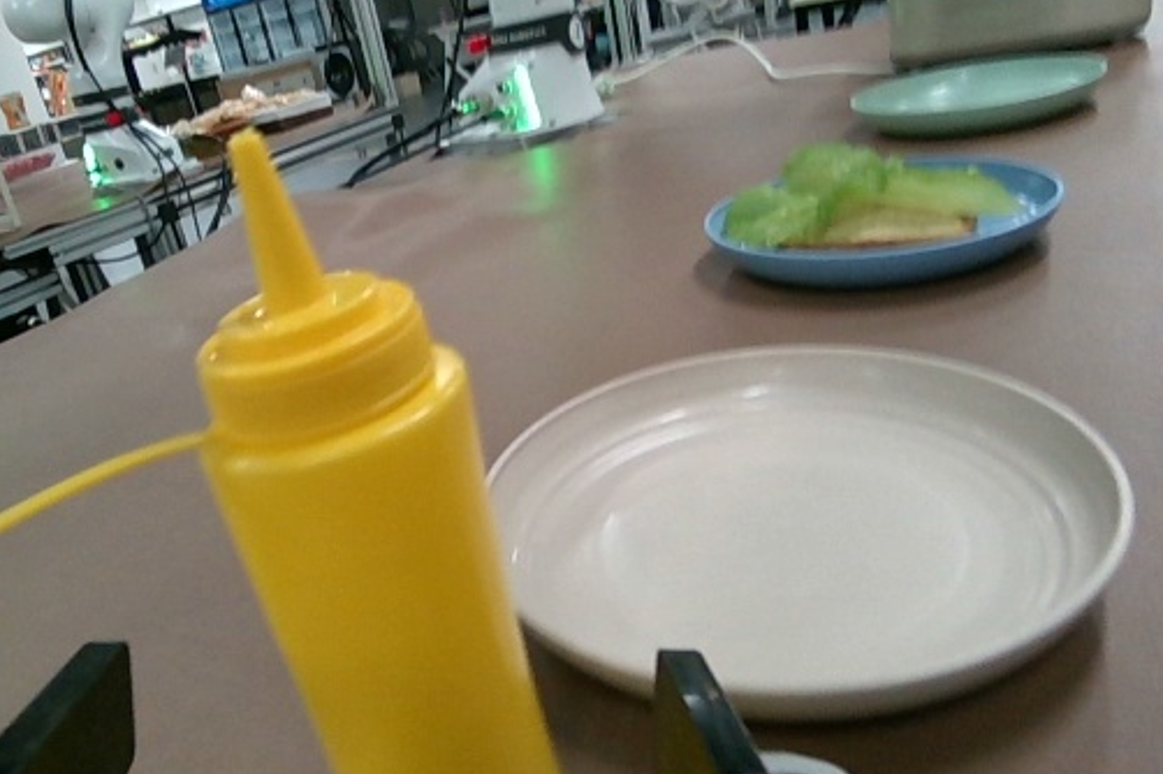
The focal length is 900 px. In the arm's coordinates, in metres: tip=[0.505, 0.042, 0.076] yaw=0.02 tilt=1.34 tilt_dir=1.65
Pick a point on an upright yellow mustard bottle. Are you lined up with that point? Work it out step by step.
Upright yellow mustard bottle: at (374, 585)
Where the gripper would land if it went straight down: (400, 668)
Error right in the picture ~ 0.006 m (as if seen from straight overhead; perspective puts the point's pixel left of the landing spot)
Error up in the picture ~ -0.019 m (as if seen from straight overhead; perspective puts the point's pixel above the landing spot)
Picture right, in the arm's axes = (cos(yaw), sin(yaw)) = (cos(0.02), sin(0.02)) = (1.000, 0.020)
Picture up, in the arm's axes = (-sin(yaw), cos(yaw)) = (-0.020, 1.000)
Move = error right * picture right + error up * picture up = 0.006 * (1.000, 0.020) + (-0.019) * (-0.020, 1.000) = (0.006, -0.019) m
New position = tip + move = (0.505, 0.042) + (0.006, -0.019) = (0.511, 0.023) m
Length of the move = sqrt(0.006**2 + (-0.019)**2) = 0.01992 m
Lined up (within 0.02 m)? 0.01992 < 0.02, so yes
